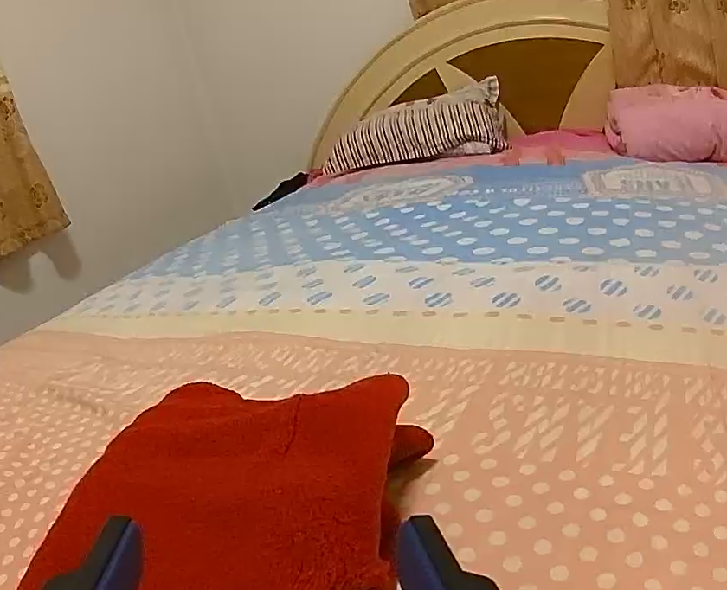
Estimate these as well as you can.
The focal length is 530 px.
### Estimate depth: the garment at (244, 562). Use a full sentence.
The range from the camera to the garment at (244, 562) is 19.5 cm.

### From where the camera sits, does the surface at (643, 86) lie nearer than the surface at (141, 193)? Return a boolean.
True

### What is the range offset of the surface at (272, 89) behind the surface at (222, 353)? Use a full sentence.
The distance from the camera to the surface at (272, 89) exceeds that to the surface at (222, 353) by 166.3 cm.

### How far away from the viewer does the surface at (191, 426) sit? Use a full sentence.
The surface at (191, 426) is at a depth of 31.3 cm.

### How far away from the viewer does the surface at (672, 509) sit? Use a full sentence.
Seen from the camera, the surface at (672, 509) lies at a depth of 24.2 cm.

